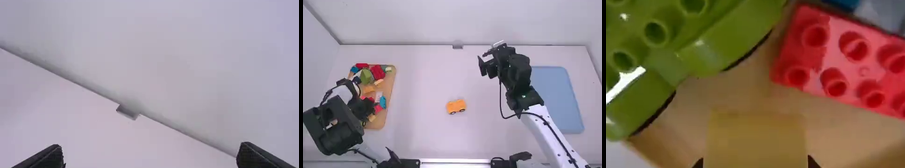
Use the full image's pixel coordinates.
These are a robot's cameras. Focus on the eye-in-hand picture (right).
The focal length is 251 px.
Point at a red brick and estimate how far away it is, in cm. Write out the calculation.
Pixel: (857, 64)
Edges: (850, 104), (877, 28)
Span in the image = sqrt((877 - 850)^2 + (104 - 28)^2) = 81 px
Real span: about 3.1 cm
Depth = focal length * real span / span in the image = 251 * 3.1 / 81 = 9.6 cm
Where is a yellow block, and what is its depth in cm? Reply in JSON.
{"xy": [755, 143], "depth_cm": 7.6}
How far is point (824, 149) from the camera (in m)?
0.125
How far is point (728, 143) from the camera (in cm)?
7.7
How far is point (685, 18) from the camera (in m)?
0.073
